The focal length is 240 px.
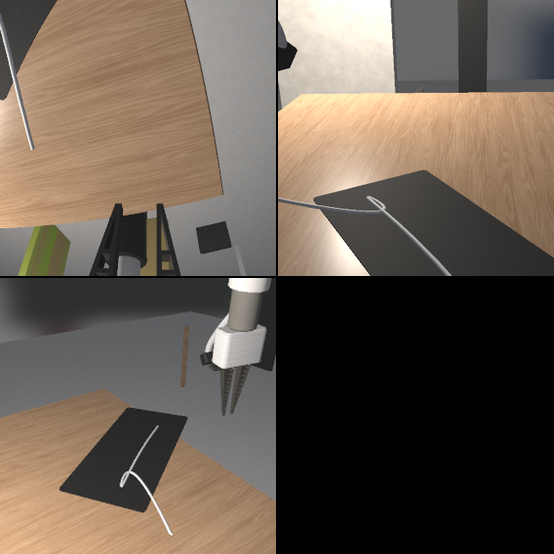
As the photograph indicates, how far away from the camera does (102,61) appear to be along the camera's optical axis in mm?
256

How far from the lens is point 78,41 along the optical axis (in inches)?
9.61

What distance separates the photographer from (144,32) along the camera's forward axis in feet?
0.776

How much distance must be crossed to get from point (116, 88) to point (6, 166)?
0.230m

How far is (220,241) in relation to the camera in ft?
5.247

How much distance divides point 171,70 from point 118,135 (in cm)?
10.7

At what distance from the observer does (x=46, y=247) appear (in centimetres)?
163.0

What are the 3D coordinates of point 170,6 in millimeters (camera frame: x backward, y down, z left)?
(-219, -133, -31)

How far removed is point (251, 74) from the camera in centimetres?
107.6

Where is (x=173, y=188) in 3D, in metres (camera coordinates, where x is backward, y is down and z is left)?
(-0.362, 0.078, -0.053)

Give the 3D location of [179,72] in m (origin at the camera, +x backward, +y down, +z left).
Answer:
(-0.260, -0.073, -0.046)

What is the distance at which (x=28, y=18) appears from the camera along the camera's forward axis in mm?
226

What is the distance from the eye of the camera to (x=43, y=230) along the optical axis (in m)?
1.667

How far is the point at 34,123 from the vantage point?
0.306m

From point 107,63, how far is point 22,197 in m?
0.291
